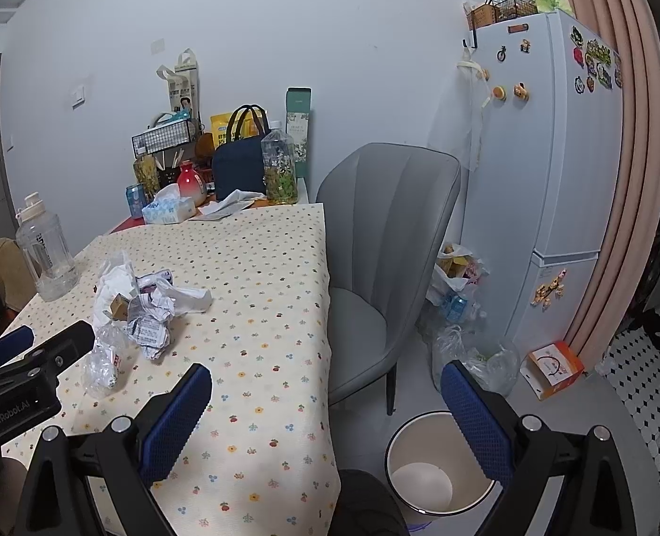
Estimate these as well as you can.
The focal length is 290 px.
which farther point (x=276, y=262) or the grey chair located at (x=386, y=259): The grey chair located at (x=386, y=259).
point (x=144, y=87) minus the fridge located at (x=556, y=184) depth: 196 mm.
the white trash bin located at (x=438, y=467) distance from viewpoint: 597 mm.
point (x=332, y=391) depth value: 599 mm.
farther of point (x=220, y=280) and point (x=423, y=365): Point (x=423, y=365).
point (x=384, y=282) z-depth: 799 mm.
